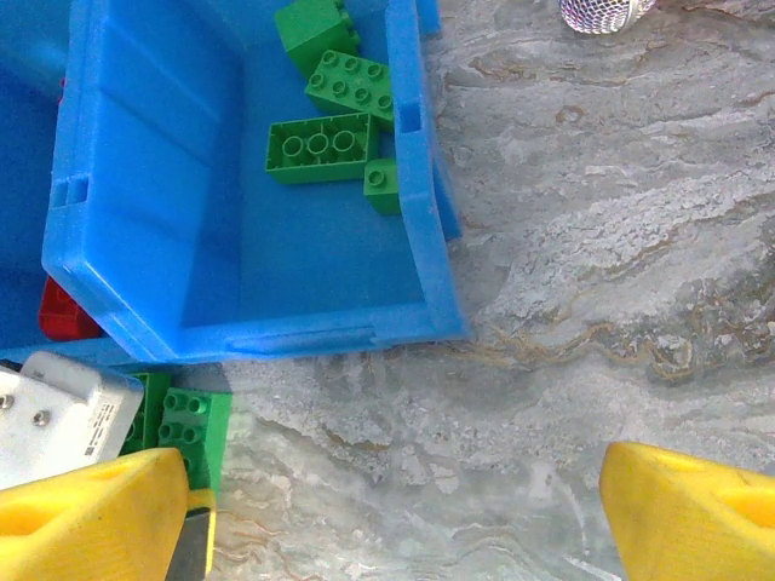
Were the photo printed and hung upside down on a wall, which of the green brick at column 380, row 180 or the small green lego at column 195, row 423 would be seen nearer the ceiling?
The small green lego
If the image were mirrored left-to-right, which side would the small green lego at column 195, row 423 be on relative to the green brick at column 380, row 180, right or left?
Right
